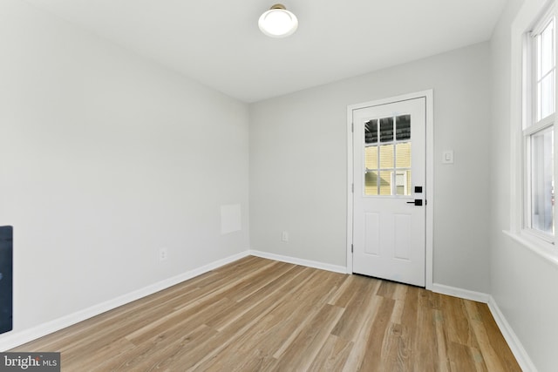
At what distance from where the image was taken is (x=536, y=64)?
155 cm

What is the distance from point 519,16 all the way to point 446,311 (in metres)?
2.26

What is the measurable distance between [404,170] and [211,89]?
8.65 ft

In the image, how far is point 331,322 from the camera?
1961 mm

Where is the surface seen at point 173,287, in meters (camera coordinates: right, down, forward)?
(-1.17, 1.12, 2.67)

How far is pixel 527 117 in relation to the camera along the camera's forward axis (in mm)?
1579

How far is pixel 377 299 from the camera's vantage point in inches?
92.2

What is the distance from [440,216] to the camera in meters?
2.45

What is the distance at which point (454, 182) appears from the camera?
238 centimetres

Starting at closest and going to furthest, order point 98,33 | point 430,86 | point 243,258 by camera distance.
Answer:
point 98,33
point 430,86
point 243,258

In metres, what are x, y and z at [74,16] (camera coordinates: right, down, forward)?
(-1.62, -1.35, 1.91)

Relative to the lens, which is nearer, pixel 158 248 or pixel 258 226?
pixel 158 248

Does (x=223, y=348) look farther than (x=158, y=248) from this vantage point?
No

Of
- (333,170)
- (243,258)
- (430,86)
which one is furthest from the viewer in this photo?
(243,258)

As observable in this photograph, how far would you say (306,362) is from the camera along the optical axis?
1517 millimetres

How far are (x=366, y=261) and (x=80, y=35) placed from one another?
3595 millimetres

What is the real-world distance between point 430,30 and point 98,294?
3.73 m

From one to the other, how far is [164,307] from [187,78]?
253 cm

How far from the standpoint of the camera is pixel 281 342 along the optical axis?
5.63ft

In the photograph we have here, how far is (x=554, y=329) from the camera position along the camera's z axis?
3.79 ft

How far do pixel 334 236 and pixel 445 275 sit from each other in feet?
4.00

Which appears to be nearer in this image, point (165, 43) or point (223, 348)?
point (223, 348)

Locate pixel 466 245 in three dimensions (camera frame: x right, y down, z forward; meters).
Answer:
(1.82, 0.58, 2.34)
